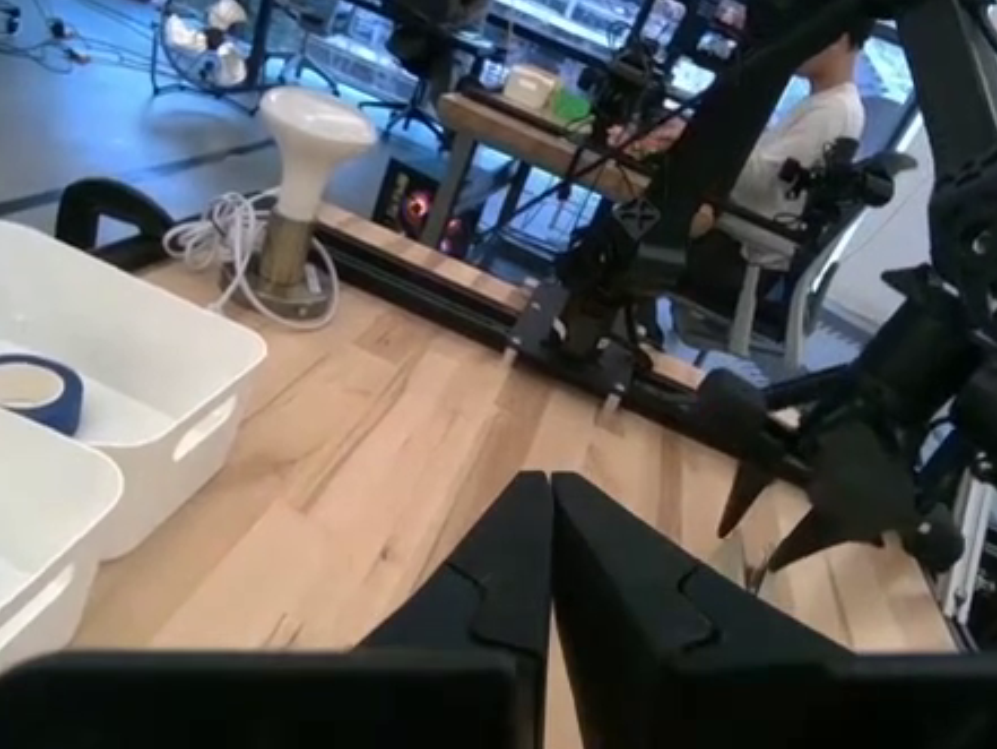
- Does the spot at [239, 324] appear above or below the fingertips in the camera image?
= above
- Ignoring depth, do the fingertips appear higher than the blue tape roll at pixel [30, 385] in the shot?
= no
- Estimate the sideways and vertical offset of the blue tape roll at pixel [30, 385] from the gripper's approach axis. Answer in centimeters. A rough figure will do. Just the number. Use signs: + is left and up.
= [+26, -9]
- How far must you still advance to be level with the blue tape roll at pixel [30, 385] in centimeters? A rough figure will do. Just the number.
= 28
